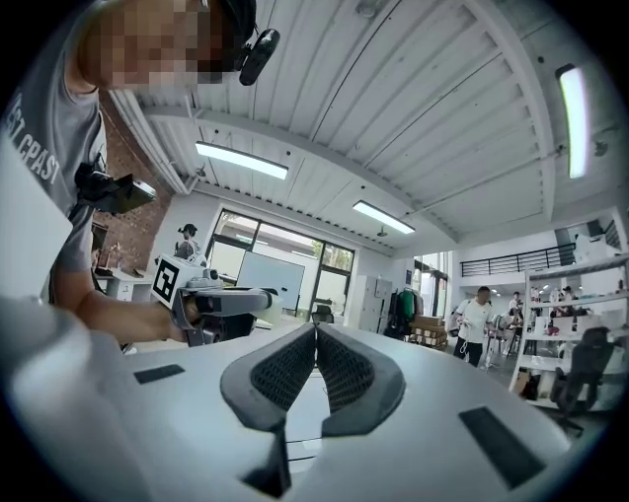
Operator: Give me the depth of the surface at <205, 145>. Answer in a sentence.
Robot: Its depth is about 129 centimetres.
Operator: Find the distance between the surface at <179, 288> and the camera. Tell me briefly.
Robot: Maybe 16 centimetres.
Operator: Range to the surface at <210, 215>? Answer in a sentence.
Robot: That's 279 centimetres.
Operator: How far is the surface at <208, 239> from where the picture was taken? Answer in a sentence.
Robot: It's roughly 278 centimetres from the lens.
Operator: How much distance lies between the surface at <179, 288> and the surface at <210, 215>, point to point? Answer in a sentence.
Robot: It comes to 341 centimetres.
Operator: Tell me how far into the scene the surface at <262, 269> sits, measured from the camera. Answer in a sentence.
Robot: I'd say 267 centimetres.
